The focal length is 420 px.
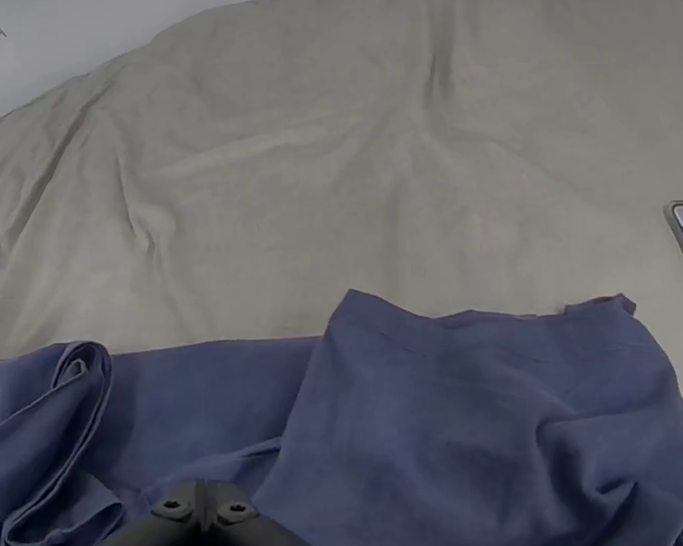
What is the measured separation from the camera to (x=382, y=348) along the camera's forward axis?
0.19m

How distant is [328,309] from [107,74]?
2.954ft

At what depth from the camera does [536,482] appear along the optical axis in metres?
0.14

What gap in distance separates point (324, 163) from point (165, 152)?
0.19 m

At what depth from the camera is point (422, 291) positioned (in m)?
0.23

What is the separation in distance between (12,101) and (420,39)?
1.36 m

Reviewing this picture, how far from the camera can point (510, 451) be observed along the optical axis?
0.14 meters

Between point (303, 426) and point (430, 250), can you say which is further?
point (430, 250)

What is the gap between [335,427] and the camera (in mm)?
167

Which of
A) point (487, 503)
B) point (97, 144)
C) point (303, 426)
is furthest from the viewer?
point (97, 144)

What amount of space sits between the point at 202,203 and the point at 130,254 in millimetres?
73

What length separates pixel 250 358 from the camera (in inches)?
7.94

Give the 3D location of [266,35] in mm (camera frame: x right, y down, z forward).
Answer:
(-95, -378, 599)

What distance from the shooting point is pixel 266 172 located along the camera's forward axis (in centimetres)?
33.4

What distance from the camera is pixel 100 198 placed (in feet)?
1.23

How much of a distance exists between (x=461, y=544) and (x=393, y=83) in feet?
1.21

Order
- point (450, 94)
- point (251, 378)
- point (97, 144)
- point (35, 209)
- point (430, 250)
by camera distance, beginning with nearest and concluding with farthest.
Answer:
point (251, 378), point (430, 250), point (450, 94), point (35, 209), point (97, 144)

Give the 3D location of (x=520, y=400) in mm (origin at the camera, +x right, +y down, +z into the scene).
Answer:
(71, 46, 152)

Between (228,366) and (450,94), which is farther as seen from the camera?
(450,94)

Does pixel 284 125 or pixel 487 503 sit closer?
pixel 487 503

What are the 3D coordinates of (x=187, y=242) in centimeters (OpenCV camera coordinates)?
(-11.4, -2.4, 30.0)

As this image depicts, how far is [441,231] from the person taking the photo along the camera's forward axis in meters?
0.26

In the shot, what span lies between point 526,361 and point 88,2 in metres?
1.30
